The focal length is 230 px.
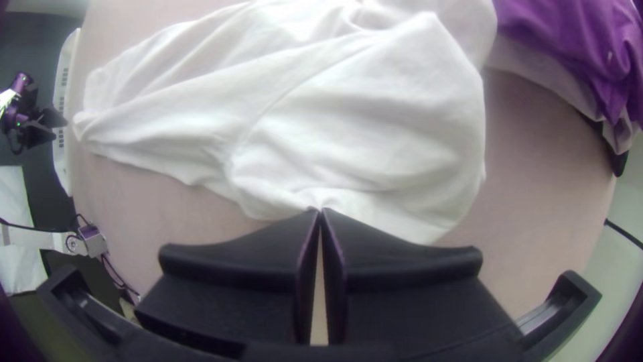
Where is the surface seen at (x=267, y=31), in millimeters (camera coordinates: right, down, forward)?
(-41, -91, 152)

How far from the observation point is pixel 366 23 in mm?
141

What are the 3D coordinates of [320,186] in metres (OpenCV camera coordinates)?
(-0.001, 0.021, 0.148)

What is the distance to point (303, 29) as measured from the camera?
147mm

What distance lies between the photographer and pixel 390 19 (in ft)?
0.444

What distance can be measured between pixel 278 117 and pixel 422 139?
0.094 meters

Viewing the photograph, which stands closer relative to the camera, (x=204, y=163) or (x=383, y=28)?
(x=383, y=28)

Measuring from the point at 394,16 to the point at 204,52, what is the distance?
0.510 ft

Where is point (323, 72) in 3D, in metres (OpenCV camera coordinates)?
(0.001, -0.052, 0.141)

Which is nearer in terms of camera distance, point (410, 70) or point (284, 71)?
point (410, 70)

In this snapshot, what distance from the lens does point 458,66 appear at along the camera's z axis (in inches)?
4.68

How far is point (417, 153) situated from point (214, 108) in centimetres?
15.2

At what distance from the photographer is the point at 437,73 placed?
0.401 ft

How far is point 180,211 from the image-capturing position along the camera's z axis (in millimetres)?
233

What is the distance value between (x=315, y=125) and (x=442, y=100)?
8.1cm

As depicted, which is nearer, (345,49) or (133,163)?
(345,49)

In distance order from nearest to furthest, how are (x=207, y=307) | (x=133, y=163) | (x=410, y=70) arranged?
(x=207, y=307), (x=410, y=70), (x=133, y=163)

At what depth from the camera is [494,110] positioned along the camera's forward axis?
147 mm

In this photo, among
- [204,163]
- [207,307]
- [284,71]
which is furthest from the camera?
[204,163]

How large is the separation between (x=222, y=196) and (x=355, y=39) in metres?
0.186

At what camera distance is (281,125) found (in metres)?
0.149

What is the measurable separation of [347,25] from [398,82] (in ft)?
0.180

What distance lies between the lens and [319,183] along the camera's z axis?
5.81 inches
